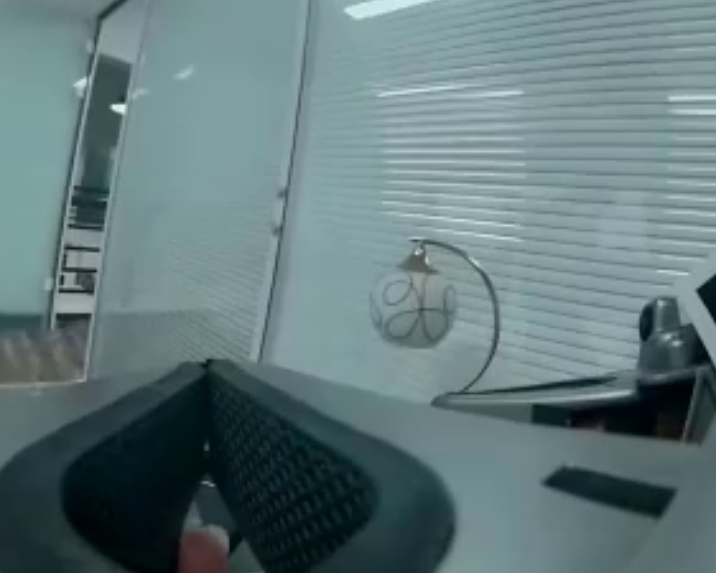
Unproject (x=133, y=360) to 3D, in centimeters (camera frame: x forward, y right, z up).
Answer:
(142.3, -86.8, -34.9)

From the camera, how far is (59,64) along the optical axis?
1655 millimetres

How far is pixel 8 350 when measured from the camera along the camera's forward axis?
1757mm

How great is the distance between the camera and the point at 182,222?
3.980 feet

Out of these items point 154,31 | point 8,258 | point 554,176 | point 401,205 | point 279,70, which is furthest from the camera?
point 8,258

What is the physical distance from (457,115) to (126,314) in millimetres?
1440

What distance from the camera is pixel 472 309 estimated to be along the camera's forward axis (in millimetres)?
776

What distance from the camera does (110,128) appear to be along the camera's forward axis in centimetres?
208.5

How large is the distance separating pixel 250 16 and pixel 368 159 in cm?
65.5

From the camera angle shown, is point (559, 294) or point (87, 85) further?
point (87, 85)

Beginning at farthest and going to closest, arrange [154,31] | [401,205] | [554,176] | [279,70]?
[154,31] → [279,70] → [401,205] → [554,176]

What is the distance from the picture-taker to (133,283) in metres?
1.414

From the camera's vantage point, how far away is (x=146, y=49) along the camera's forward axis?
133.4 cm

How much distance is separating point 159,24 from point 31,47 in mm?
1167

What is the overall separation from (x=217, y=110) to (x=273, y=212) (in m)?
0.444

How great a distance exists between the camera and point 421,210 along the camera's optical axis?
0.802 metres

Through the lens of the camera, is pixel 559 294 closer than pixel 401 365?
Yes

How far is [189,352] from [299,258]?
546 millimetres

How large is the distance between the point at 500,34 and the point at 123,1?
2223 millimetres

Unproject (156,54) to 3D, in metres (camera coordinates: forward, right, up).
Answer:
(1.289, -0.825, 0.989)

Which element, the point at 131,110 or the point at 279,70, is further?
the point at 131,110

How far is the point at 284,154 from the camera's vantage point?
94.9 cm

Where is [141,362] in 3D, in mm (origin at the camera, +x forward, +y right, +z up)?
(1386, -810, -344)
